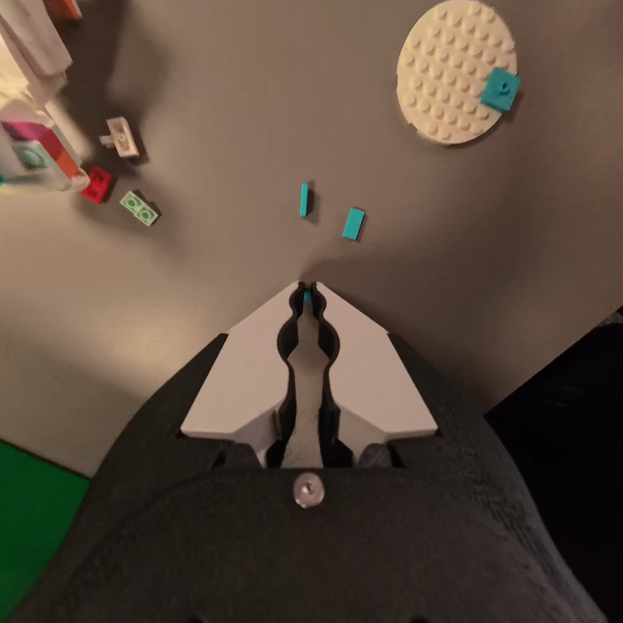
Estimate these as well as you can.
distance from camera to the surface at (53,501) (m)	0.144
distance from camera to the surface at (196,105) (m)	0.131
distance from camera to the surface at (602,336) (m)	0.241
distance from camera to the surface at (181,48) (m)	0.126
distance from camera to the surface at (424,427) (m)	0.065
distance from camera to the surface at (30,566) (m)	0.118
